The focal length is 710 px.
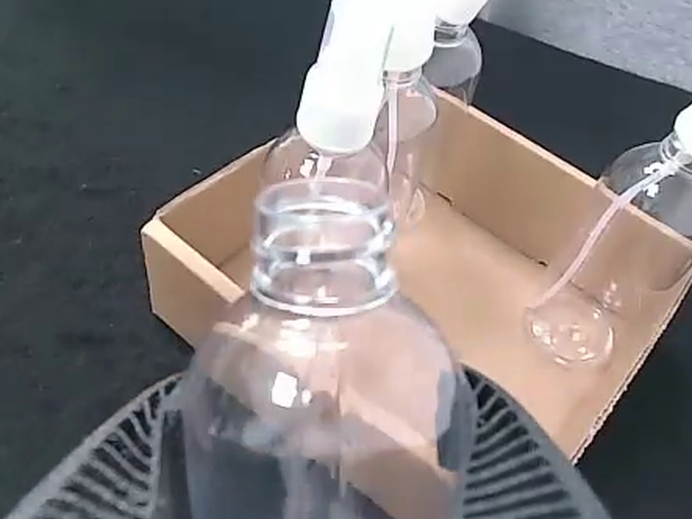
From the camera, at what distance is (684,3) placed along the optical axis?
0.44m

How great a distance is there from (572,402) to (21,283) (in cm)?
21.9

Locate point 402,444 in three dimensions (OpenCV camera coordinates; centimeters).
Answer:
(0.8, 2.6, 10.0)

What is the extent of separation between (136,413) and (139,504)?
18 millimetres

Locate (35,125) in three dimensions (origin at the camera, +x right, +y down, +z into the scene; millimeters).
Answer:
(-148, -64, 331)

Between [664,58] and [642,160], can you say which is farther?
[664,58]

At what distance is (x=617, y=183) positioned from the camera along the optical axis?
0.808ft

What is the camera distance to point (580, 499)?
0.306 ft

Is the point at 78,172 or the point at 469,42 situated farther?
the point at 78,172

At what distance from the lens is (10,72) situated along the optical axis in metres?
0.35

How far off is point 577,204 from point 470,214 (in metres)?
0.05

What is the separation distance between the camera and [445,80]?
26.7 centimetres

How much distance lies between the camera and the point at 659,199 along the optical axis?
0.23 m

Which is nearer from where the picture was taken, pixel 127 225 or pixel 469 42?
pixel 469 42

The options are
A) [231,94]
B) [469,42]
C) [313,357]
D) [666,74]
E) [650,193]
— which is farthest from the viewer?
[666,74]

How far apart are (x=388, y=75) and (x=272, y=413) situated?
158mm

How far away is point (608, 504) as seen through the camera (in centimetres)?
25.4

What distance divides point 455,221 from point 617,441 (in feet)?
0.37

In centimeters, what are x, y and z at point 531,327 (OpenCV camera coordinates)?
(7.6, 2.8, 29.5)

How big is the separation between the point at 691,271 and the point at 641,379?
5.0cm

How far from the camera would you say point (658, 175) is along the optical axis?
0.760 feet

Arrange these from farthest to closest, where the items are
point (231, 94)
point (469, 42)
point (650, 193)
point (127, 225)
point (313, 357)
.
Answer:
point (231, 94), point (127, 225), point (469, 42), point (650, 193), point (313, 357)

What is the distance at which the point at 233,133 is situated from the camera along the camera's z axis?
345mm
